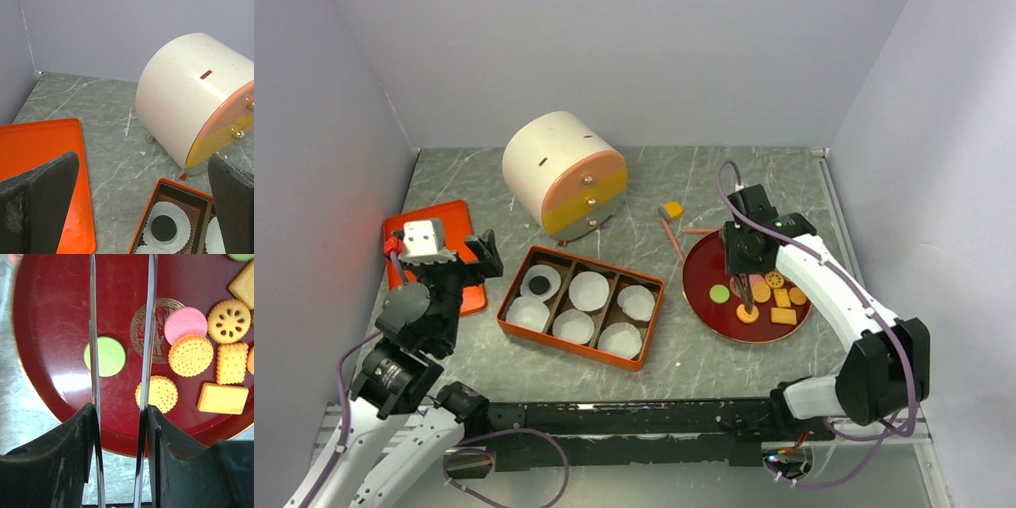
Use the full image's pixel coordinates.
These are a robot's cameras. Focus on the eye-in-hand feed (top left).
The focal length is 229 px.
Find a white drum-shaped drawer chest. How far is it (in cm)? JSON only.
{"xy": [198, 100], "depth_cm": 35.7}
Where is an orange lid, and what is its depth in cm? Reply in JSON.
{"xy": [28, 154], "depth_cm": 49.9}
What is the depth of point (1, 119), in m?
0.55
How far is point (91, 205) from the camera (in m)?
0.44
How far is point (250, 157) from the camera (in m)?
0.58
